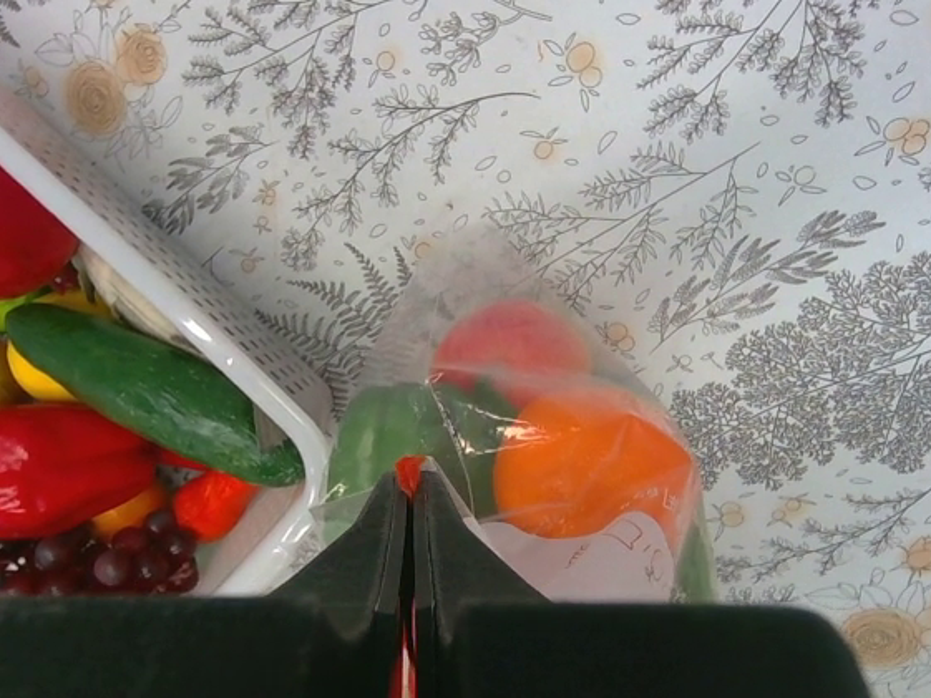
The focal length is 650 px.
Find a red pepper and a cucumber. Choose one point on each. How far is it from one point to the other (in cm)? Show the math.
Red pepper: at (50, 465), depth: about 33.0 cm
Cucumber: at (146, 385), depth: about 29.6 cm
Offset in the image plane: about 7.5 cm
Depth offset = 33.0 - 29.6 = 3.4 cm
Straight-line distance = sqrt(offset in the image plane^2 + depth offset^2) = sqrt(7.5^2 + 3.4^2) = 8.2 cm
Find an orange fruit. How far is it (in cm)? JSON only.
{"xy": [593, 455], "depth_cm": 19.0}
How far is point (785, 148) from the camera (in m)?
0.286
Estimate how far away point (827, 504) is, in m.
0.334
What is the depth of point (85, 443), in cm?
34.0
